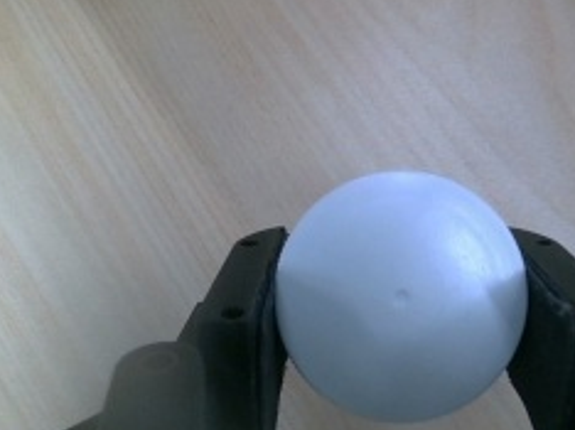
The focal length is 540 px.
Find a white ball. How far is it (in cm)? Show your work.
Location: (399, 276)
Endpoints: (276, 297), (527, 297)
Size in pixels = 527 - 276 = 251 px
Physical size ≈ 4.0 cm
Depth = focal length · physical size / size in pixels = 540 · 4.0 / 251 = 8.6 cm
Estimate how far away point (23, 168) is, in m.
0.141
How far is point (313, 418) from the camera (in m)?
0.140
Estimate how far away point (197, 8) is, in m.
0.141
